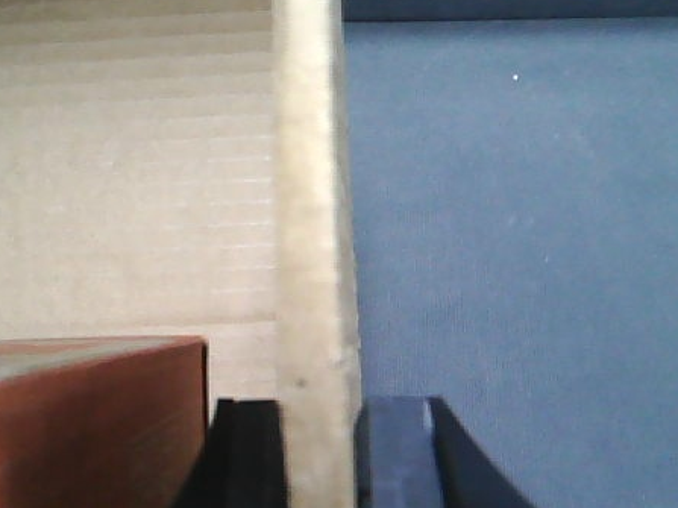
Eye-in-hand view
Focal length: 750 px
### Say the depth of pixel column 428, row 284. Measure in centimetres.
Roughly 55.6 centimetres.

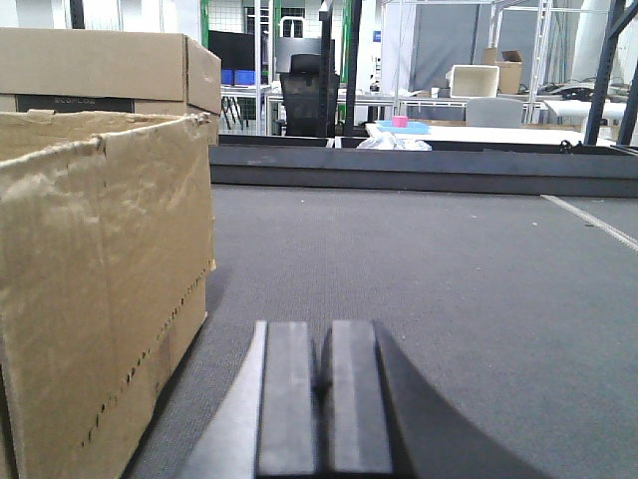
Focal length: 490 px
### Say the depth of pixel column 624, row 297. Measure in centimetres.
Roughly 55.3 centimetres.

